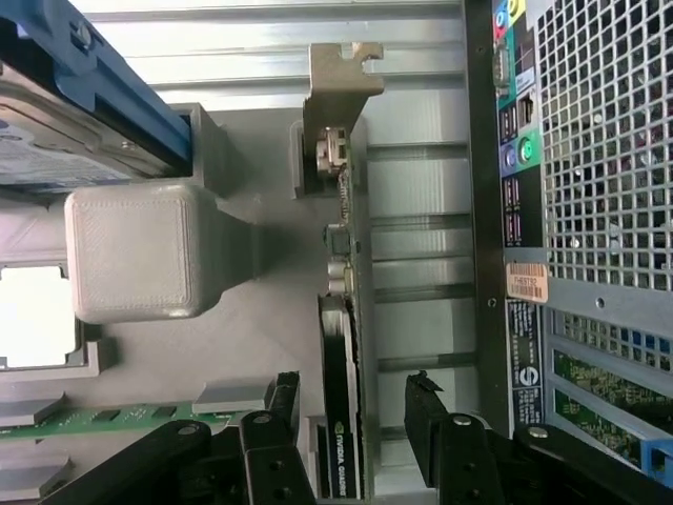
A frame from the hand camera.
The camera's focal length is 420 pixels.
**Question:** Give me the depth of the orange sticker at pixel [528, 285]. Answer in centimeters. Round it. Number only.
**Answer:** 19

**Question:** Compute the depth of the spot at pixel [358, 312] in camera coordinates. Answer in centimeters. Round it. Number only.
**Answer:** 15

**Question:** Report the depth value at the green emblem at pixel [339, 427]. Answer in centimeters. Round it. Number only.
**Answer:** 15

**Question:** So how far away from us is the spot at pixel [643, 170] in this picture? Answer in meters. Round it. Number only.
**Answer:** 0.13

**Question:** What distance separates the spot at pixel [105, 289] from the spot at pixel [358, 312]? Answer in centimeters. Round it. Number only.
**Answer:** 9

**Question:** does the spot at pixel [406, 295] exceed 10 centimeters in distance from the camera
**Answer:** Yes

